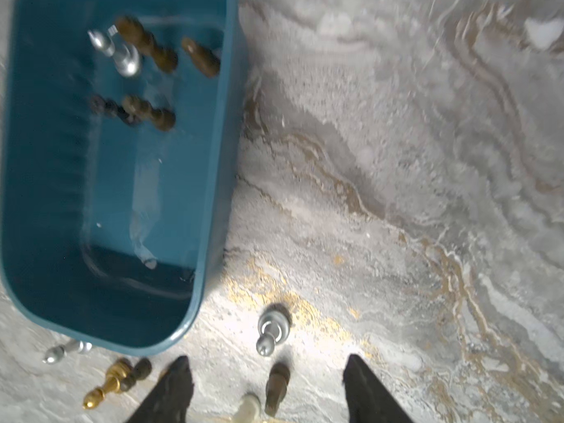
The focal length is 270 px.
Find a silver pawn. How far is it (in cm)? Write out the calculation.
Location: (272, 324)
Endpoints: (271, 353), (275, 309)
Apparent span = √((275 − 271)² + (353 − 309)²) = 44 px
True span ≈ 3.2 cm
Depth = focal length × true span ÷ apparent span = 270 × 3.2 ÷ 44 = 19.6 cm
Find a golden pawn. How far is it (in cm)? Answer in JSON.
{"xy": [120, 368], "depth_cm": 24.5}
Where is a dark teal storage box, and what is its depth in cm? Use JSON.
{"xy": [114, 203], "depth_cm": 24.6}
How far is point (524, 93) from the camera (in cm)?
18.3
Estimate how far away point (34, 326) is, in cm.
27.2
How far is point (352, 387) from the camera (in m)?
0.09
